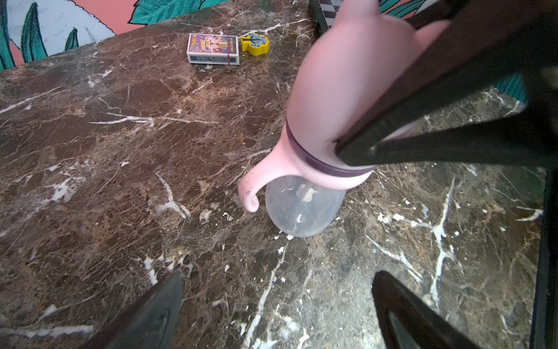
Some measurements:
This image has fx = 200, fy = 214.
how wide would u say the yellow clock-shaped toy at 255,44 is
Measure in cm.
~5.3 centimetres.
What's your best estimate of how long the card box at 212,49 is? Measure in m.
~0.089 metres.
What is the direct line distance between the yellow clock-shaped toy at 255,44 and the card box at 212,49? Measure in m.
~0.082 metres.
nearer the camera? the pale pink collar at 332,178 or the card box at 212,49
The pale pink collar.
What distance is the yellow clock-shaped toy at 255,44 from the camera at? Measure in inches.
~14.8 inches.
